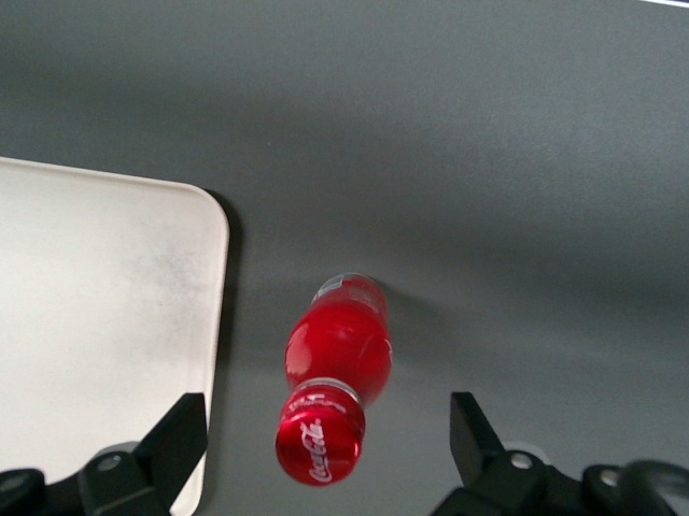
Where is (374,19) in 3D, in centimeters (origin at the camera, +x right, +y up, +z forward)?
(1.7, 16.6, 28.7)

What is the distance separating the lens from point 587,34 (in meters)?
0.285

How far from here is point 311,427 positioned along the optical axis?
124 mm

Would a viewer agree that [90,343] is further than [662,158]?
Yes

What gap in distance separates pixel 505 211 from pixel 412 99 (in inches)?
4.08

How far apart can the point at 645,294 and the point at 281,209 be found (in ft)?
0.900

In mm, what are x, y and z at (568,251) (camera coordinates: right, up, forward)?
(160, 5, 301)

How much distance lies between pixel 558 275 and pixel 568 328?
0.134 ft

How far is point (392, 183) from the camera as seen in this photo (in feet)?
0.978

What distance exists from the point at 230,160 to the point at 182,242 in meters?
0.070

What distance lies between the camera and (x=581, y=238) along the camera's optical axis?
0.982ft

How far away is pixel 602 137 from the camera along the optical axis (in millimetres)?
292

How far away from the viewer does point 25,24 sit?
0.291 metres

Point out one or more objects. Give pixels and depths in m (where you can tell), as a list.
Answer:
- coke bottle (335, 376)
- tray (98, 324): 0.313 m

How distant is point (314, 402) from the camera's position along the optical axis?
0.417 ft

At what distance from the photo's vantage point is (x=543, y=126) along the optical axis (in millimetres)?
292
